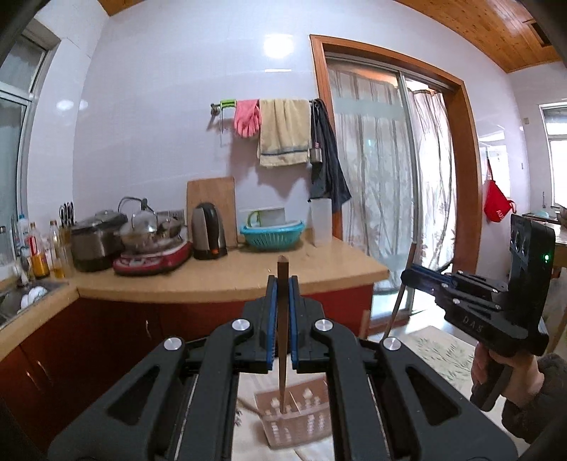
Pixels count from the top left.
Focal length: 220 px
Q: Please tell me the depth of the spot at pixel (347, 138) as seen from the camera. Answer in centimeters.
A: Approx. 133.3 centimeters.
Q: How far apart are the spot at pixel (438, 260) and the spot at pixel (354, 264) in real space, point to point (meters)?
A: Approx. 1.470 meters.
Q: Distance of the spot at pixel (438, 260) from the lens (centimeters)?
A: Approx. 159.4 centimeters.
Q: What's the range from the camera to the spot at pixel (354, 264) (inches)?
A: Approx. 27.6 inches.
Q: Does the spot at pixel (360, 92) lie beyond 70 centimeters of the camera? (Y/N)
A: Y.
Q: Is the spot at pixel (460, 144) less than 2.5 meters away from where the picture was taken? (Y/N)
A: Y.
